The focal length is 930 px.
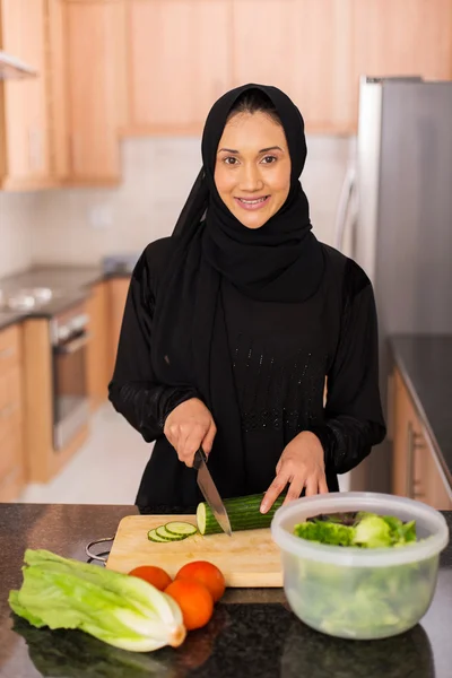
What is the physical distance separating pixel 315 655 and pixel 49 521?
566mm

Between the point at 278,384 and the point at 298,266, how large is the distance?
0.22m

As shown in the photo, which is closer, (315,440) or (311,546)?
(311,546)

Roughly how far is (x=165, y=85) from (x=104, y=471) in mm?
2346

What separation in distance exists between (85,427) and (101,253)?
137 centimetres

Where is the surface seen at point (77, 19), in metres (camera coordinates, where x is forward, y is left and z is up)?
(5.46, 0.88, 1.88)

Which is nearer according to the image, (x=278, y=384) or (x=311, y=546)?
(x=311, y=546)

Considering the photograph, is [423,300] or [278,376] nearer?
[278,376]

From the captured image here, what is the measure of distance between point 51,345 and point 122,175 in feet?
6.73

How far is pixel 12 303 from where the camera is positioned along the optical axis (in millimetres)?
4305

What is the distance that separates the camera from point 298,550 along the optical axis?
1.06 meters

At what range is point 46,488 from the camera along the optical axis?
14.3ft

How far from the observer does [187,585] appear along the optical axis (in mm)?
1119

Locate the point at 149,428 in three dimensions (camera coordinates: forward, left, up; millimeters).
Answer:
(1638, 135, -159)

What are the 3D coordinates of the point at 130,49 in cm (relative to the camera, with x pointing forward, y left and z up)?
(550, 57, 172)

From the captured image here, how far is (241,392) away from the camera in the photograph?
5.62ft

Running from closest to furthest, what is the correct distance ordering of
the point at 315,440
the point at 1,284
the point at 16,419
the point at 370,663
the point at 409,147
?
the point at 370,663, the point at 315,440, the point at 409,147, the point at 16,419, the point at 1,284

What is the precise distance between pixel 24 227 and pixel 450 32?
281 centimetres

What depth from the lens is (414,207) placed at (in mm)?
3232

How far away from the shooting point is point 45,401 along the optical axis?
430 centimetres

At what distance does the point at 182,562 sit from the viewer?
129cm

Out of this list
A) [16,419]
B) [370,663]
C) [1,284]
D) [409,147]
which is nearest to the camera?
[370,663]

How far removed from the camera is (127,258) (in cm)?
579
